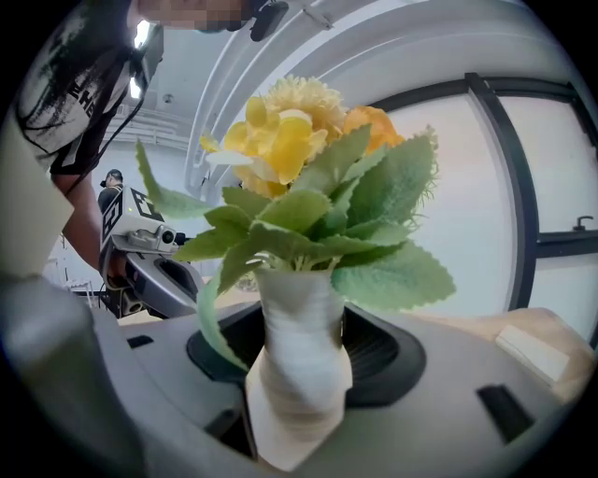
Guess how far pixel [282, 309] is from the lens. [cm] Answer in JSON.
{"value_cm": 7.5}
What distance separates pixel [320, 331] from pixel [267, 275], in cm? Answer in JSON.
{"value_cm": 4.8}
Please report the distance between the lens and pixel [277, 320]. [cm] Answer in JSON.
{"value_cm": 7.7}
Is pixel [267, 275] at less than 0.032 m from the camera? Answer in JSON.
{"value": false}
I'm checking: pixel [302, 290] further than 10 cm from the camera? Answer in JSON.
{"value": false}
